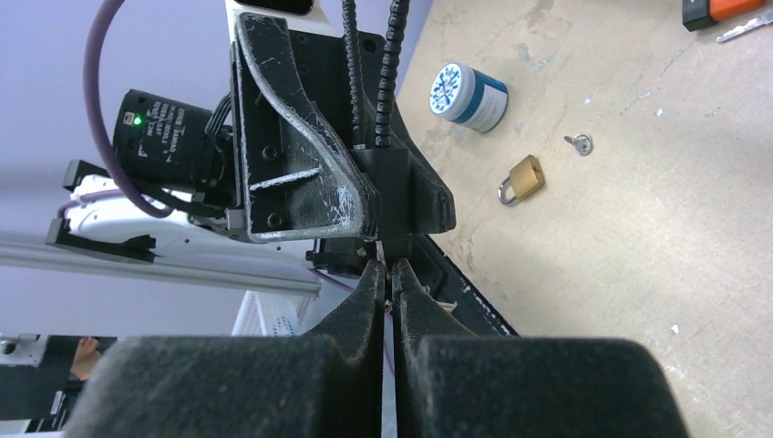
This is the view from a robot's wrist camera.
In the left-right direction, the brass padlock is displaced from the claw by 135 mm right.
From the hand's current position, the thin metal key at 752,26 is to the right.
Ignoring sideways offset, the brass padlock is ahead of the fingertips along the approach axis by 207 mm.
Counting only the direction the gripper points, the thin metal key at 752,26 is ahead of the jaw tips by 186 mm.
